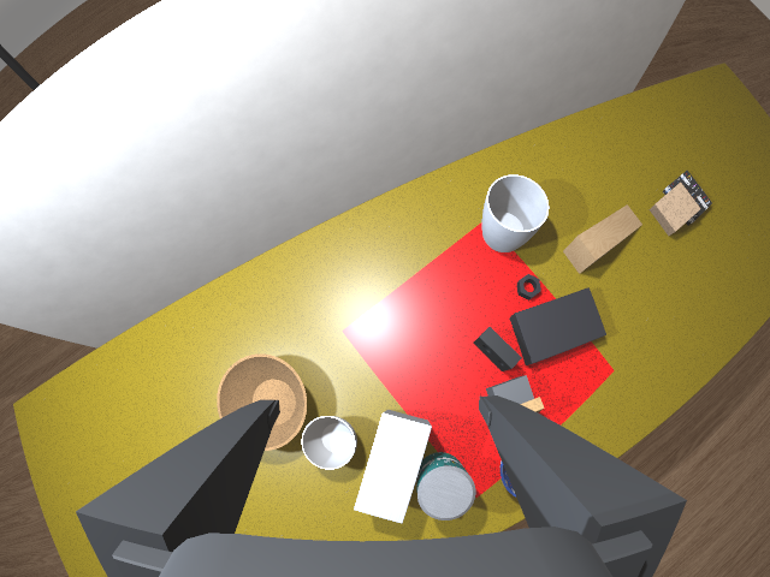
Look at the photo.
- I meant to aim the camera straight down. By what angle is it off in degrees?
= 16
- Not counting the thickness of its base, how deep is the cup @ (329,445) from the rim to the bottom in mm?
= 60
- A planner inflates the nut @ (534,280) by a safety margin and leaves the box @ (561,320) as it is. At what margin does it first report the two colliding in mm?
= 15
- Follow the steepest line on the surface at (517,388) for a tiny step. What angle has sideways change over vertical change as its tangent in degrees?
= 90
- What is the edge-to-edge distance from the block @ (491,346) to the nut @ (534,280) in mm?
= 81
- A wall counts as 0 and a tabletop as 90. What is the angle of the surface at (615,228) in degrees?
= 69
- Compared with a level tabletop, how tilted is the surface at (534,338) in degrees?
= 0
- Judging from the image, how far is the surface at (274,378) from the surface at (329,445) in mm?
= 125
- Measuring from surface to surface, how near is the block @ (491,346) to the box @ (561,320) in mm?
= 18
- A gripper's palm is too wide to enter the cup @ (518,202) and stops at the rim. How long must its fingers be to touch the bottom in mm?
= 96
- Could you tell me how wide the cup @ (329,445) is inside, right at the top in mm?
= 67
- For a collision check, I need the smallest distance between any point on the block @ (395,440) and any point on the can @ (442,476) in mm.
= 4
